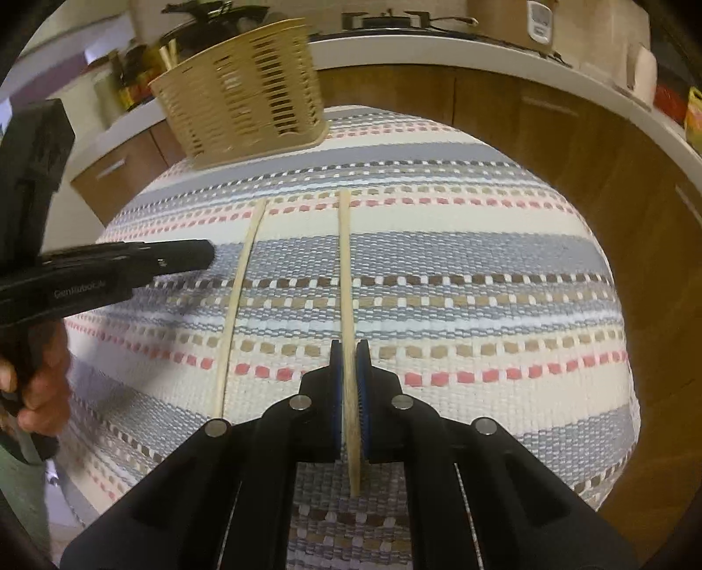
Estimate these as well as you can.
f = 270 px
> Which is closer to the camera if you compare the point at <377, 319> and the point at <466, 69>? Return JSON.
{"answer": "point at <377, 319>"}
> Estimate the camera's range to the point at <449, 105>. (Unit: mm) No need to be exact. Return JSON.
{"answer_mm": 369}
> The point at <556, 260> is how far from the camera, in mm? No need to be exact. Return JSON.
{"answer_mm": 139}
